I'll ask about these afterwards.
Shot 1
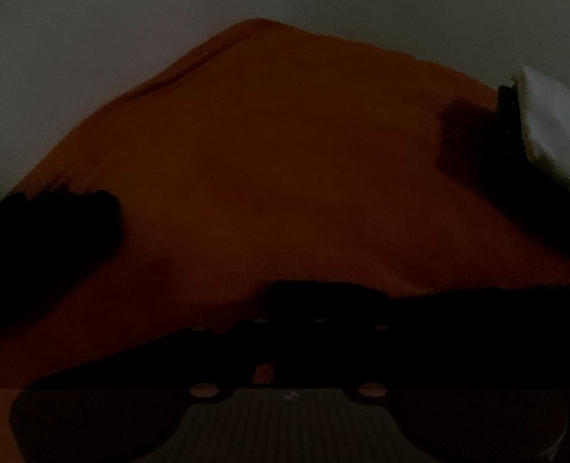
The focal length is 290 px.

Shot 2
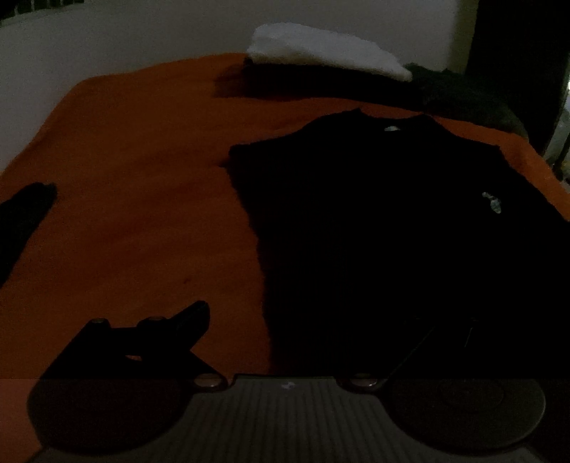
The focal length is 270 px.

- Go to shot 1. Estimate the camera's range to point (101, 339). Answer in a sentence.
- As far as I can tell, point (101, 339) is 17 centimetres from the camera.
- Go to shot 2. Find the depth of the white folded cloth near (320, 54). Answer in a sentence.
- The estimated depth of the white folded cloth near (320, 54) from the camera is 43 centimetres.
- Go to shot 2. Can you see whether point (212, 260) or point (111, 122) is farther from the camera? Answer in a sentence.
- Of the two, point (212, 260) and point (111, 122), the farther is point (111, 122).
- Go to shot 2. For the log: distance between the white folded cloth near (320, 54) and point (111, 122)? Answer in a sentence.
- Point (111, 122) lies at a distance from the white folded cloth near (320, 54) of about 46 centimetres.
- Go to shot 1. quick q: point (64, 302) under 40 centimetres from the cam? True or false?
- true
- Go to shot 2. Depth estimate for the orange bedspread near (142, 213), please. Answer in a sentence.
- The estimated depth of the orange bedspread near (142, 213) from the camera is 28 centimetres.
